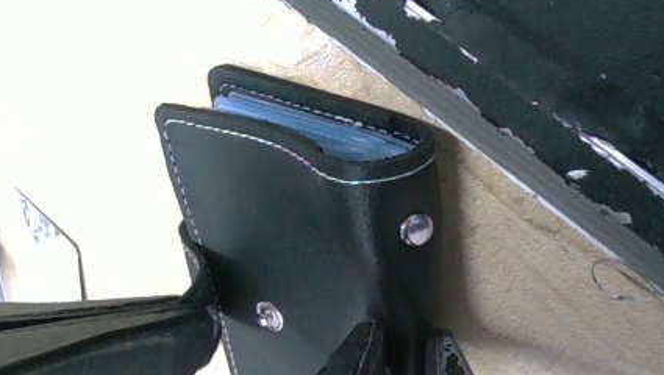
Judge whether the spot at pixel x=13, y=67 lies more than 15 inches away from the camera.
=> Nope.
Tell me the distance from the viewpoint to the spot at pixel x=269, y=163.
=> 5.6 inches.
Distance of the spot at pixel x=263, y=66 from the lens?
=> 6.3 inches.
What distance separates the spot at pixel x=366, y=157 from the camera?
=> 4.9 inches.
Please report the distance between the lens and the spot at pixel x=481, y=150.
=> 4.8 inches.
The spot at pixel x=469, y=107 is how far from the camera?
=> 4.7 inches.
